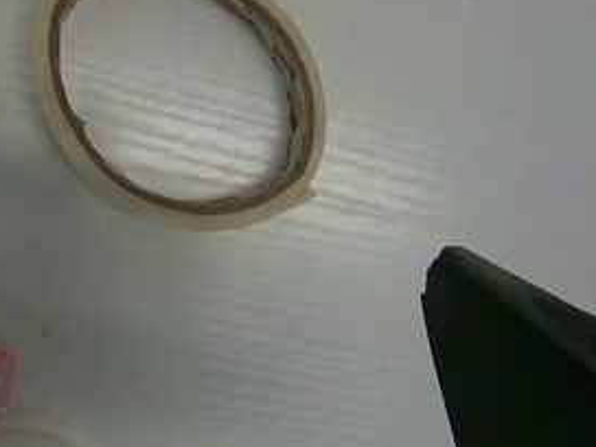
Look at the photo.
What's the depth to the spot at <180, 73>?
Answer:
Around 0.270m.
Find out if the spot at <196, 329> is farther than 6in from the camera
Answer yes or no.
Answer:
Yes
